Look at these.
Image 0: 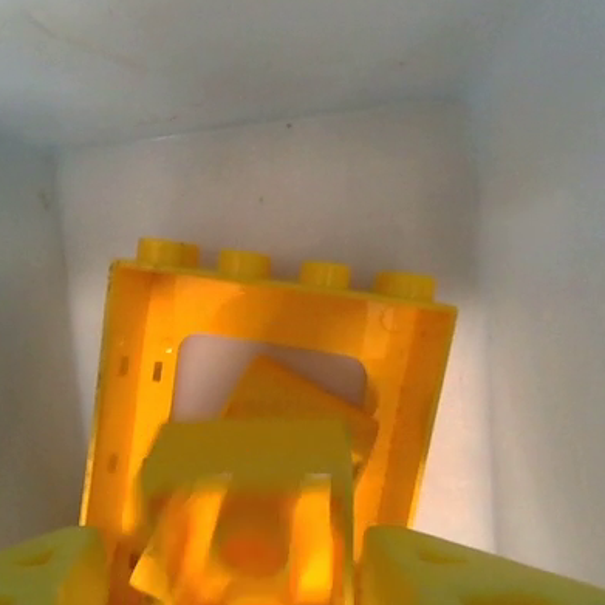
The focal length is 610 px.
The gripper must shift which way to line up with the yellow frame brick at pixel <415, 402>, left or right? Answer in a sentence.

I'd say right.

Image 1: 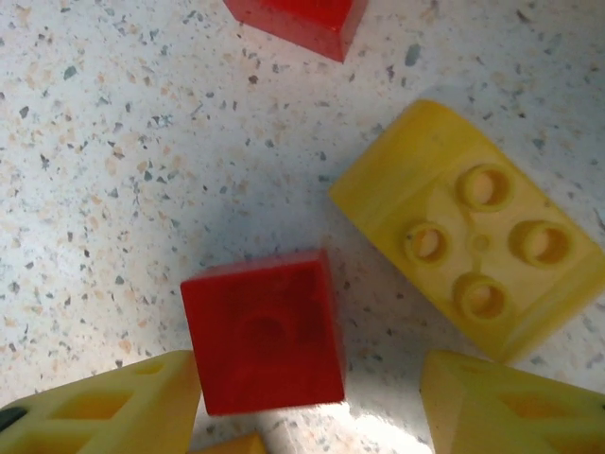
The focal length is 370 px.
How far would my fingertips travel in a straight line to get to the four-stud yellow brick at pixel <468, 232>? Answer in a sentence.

I estimate 50 mm.

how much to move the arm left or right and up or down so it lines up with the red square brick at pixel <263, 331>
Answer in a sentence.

That's 10 mm left and 18 mm up.

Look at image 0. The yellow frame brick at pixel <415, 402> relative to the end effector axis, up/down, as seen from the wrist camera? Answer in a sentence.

You need 5 mm up.

